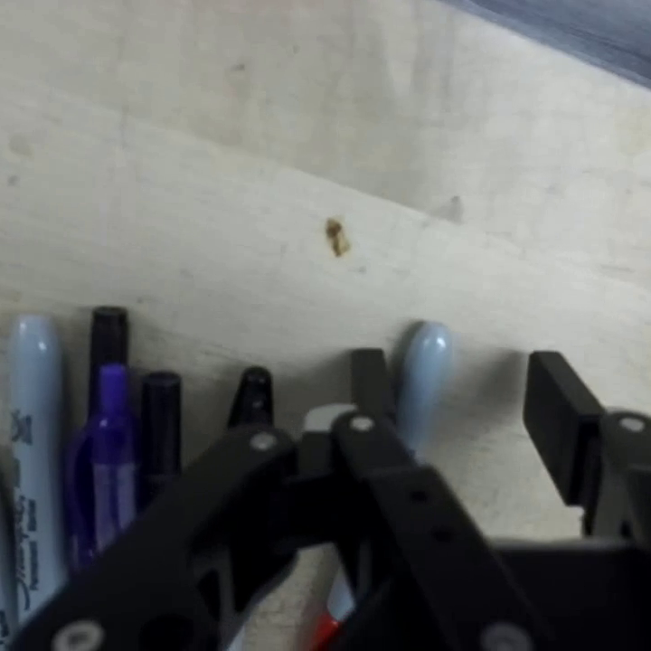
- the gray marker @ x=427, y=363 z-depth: 16.8 centimetres
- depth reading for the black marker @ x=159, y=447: 15.2 centimetres
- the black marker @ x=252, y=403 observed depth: 15.7 centimetres
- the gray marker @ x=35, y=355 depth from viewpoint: 14.7 centimetres
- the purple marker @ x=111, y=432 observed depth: 14.4 centimetres
